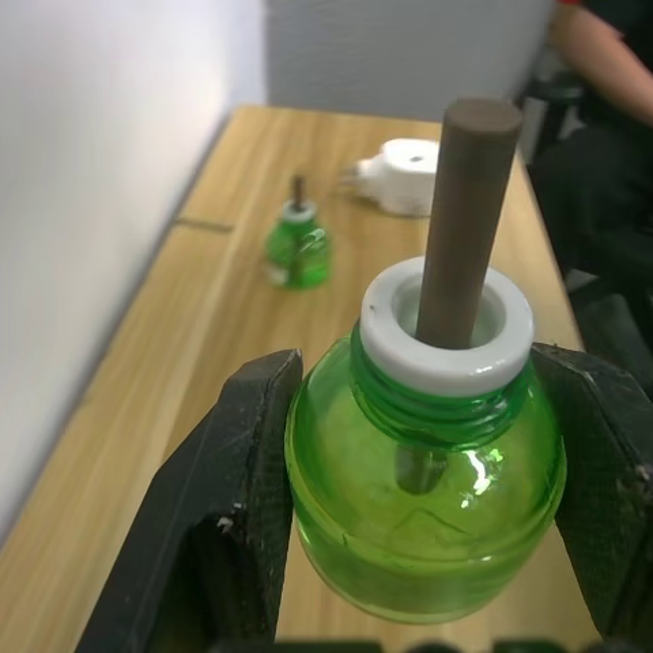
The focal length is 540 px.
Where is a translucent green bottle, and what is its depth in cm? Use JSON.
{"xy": [392, 411], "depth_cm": 6.9}
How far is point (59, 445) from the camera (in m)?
0.260
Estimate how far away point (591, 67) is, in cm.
82.8
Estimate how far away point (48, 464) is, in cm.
25.2
